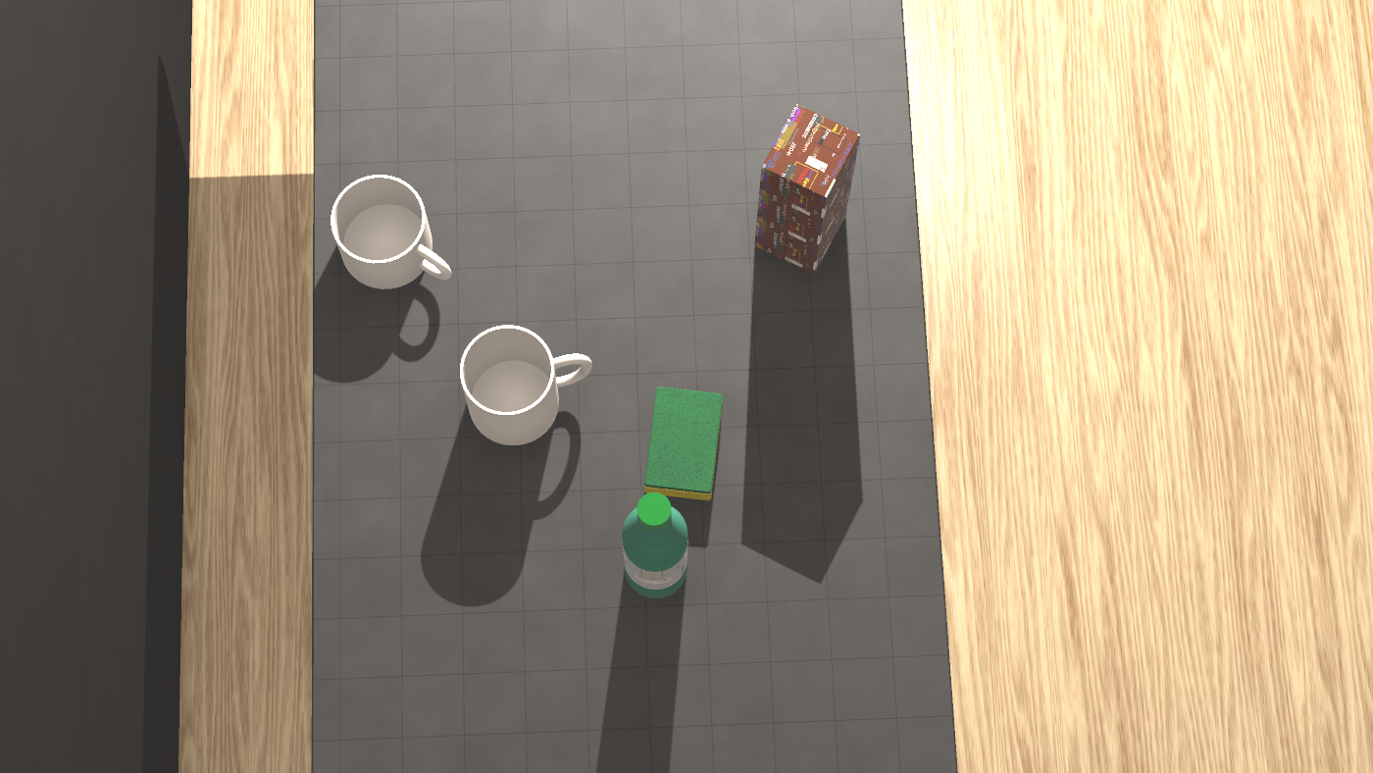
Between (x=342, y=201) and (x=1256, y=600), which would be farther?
(x=1256, y=600)

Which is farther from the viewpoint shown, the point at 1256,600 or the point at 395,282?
the point at 1256,600

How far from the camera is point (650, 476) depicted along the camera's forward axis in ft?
7.940

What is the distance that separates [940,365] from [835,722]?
0.876 metres

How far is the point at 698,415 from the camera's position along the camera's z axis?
2.438 metres

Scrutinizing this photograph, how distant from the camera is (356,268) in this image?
2.469m

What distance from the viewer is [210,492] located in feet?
10.225

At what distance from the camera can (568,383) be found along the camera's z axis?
2.453 meters

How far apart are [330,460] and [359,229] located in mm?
240

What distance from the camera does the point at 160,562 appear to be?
295.3cm

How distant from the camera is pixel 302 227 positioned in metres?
3.220

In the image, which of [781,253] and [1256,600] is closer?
[781,253]

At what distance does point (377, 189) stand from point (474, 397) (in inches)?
8.98

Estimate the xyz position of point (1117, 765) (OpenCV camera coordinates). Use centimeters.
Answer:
(51.7, 45.4, 302.3)

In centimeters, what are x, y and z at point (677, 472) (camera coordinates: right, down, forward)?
(-0.9, 8.2, 242.1)

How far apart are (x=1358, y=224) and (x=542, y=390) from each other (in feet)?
4.169

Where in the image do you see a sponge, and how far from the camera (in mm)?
[684,443], 2430 mm

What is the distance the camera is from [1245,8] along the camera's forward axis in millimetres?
3316
